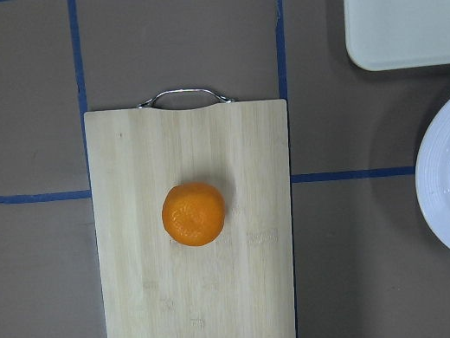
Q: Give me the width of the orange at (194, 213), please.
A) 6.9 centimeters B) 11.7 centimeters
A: A)
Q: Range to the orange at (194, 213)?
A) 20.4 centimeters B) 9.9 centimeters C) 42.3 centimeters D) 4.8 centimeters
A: C)
